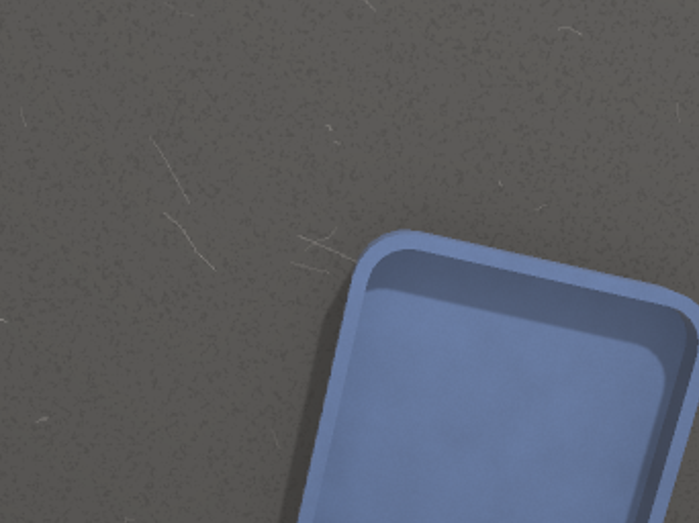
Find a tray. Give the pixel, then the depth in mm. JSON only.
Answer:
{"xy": [497, 442], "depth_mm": 324}

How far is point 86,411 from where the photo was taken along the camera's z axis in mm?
326

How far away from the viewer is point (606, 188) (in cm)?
31.9

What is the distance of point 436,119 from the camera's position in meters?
0.317

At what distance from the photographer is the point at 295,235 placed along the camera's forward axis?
321 mm

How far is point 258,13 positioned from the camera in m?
0.314
